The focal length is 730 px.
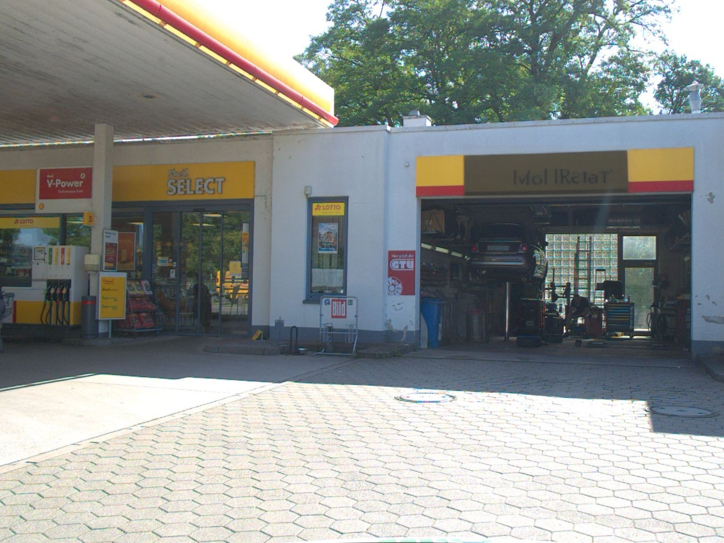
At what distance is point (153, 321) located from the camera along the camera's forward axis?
679 inches

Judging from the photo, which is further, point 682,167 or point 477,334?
point 477,334

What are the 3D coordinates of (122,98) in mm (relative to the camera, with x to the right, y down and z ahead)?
(-4551, -3134, 14139)

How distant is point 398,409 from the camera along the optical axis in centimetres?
838

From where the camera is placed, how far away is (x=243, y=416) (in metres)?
7.99

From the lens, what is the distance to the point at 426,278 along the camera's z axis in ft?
55.3

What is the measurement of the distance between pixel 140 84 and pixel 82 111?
8.73 feet

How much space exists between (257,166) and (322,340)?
13.6 ft

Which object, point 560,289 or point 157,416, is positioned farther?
point 560,289

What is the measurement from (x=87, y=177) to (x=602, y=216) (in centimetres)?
1444

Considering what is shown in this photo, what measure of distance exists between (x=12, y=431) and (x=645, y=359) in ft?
35.9

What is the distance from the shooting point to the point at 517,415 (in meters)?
8.03

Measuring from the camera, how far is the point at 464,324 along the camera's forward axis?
20646mm

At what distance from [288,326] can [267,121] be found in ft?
13.8

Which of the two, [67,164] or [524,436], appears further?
[67,164]

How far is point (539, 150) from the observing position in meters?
14.6

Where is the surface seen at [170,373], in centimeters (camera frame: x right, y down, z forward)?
(-298, 153, 1156)

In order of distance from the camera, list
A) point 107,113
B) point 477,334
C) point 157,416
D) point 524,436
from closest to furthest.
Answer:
point 524,436
point 157,416
point 107,113
point 477,334

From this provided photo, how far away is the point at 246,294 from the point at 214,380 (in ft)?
21.1

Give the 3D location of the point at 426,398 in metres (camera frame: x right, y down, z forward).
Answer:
(0.81, 1.52, 9.12)

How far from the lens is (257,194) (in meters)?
16.6

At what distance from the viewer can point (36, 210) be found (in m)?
16.9

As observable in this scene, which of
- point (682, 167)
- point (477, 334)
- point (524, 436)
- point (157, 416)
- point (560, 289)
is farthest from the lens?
point (560, 289)
